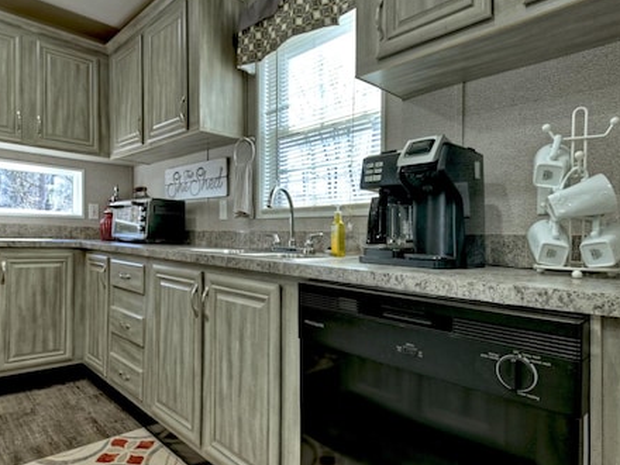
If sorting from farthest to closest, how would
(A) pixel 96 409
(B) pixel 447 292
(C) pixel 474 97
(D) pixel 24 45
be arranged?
1. (D) pixel 24 45
2. (A) pixel 96 409
3. (C) pixel 474 97
4. (B) pixel 447 292

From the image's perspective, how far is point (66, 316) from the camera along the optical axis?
272 centimetres

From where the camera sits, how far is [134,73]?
2.89 meters

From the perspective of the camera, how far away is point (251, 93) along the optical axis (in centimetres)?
256

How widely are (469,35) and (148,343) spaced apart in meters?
1.84

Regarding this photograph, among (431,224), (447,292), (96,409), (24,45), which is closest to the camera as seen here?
(447,292)

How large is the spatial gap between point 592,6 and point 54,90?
317 centimetres

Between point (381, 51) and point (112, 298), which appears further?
point (112, 298)

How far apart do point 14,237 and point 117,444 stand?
6.45 feet

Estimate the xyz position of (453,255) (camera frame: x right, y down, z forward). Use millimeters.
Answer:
(407, 68, 1314)

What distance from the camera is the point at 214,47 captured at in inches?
95.3

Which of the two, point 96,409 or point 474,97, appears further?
point 96,409

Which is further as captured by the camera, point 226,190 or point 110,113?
point 110,113

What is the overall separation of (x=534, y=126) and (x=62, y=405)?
2706 mm

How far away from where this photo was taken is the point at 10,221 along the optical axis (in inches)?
119

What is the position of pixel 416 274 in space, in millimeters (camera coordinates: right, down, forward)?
(254, 102, 1092)

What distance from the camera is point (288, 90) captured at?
7.84 ft

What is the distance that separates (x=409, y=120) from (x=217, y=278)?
1005 millimetres

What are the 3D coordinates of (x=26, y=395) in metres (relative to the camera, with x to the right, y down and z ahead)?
(-1.78, 1.02, 2.49)

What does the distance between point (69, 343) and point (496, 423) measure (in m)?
2.71

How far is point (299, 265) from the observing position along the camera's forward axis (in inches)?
52.1

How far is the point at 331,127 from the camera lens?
2.17 m

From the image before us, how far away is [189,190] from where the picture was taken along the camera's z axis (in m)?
2.92
